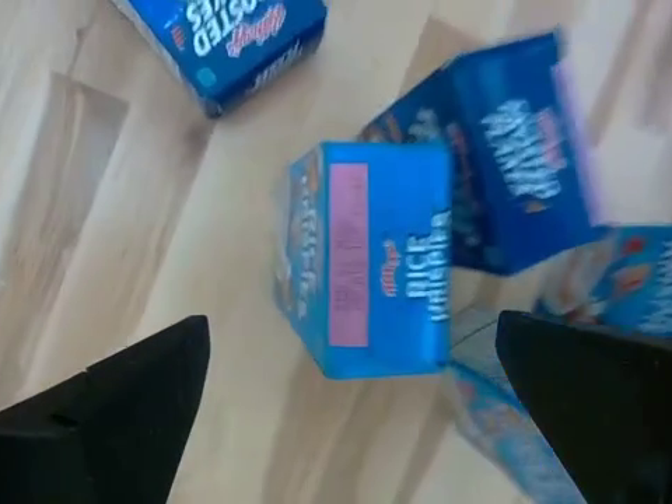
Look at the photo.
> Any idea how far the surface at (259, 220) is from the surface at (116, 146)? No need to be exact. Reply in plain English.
Straight-line distance, the surface at (259, 220) to the surface at (116, 146): 8 centimetres.
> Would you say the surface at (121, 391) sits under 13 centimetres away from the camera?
Yes.
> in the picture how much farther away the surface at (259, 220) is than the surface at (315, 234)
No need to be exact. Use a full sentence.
The camera's distance to the surface at (259, 220) is greater than its distance to the surface at (315, 234) by 11 centimetres.
